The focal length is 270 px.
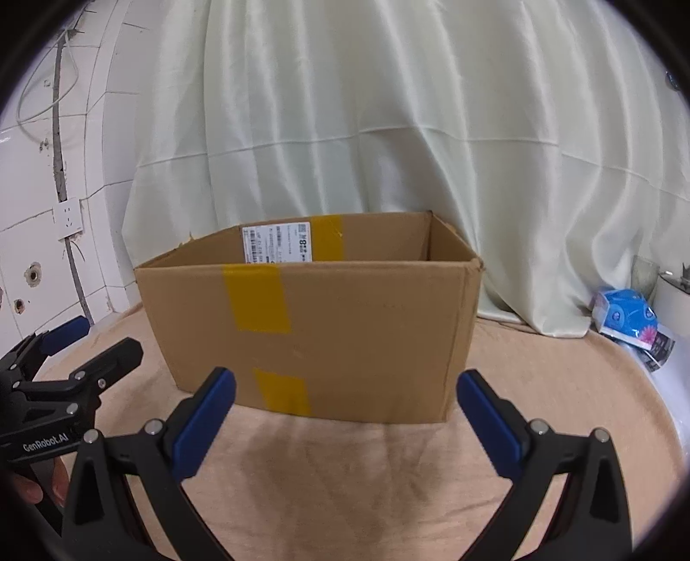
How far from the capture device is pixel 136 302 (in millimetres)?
496

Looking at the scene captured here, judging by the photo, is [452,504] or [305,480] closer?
[452,504]

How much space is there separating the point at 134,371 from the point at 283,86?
515mm

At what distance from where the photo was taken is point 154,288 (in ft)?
0.697

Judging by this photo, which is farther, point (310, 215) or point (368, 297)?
point (310, 215)

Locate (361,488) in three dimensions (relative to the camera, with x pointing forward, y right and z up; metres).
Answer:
(0.171, 0.011, -0.159)

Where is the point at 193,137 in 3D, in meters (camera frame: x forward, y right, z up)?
(0.341, -0.264, 0.266)

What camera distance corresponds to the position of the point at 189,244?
1.036ft

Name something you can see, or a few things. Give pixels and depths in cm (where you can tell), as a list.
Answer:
- cloth (345, 475): 18.4 cm
- blue patterned pack (628, 317)

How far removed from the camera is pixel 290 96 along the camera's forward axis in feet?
1.104

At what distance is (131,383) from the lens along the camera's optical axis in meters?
0.273

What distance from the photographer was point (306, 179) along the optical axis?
1.320 feet

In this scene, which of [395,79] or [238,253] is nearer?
[395,79]

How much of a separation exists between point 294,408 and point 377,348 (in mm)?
117

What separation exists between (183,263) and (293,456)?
27.3cm

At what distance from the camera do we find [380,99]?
0.285m

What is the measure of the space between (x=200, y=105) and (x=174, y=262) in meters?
0.285

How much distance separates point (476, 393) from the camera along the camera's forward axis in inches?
3.42
